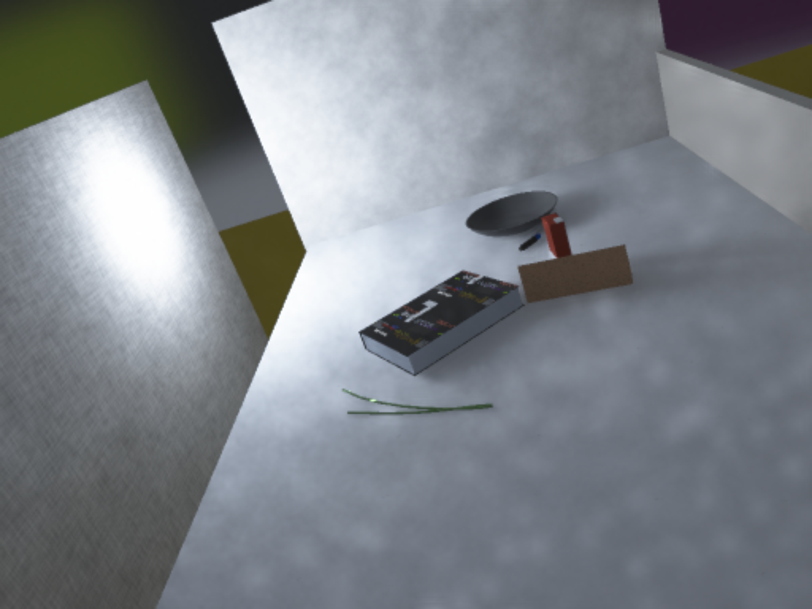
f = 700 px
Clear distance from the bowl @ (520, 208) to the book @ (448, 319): 0.147 meters
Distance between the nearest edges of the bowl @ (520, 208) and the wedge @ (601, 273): 0.195 meters
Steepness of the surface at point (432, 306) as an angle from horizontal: 0 degrees
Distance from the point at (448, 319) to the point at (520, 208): 0.453 meters
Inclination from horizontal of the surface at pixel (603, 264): 90 degrees
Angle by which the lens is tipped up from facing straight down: 66 degrees
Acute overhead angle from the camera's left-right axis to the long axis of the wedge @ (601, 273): 13 degrees
